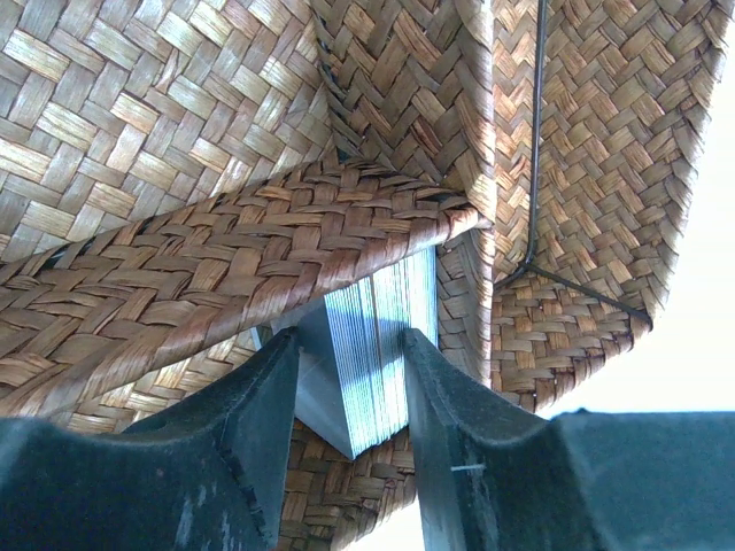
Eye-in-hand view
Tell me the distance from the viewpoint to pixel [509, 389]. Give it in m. The depth is 0.181 m.
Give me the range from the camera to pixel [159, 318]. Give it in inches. 3.5 in, roughly.
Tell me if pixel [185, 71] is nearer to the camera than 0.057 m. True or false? False.
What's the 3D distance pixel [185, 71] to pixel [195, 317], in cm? approx 8.6 cm
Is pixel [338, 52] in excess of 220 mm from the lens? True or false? False.
